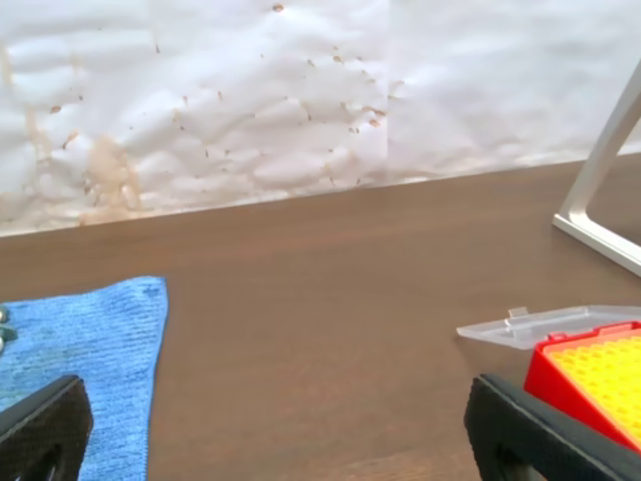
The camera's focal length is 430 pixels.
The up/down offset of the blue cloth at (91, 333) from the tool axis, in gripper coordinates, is 0.175 m down.
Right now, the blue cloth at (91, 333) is 0.339 m from the gripper tips.
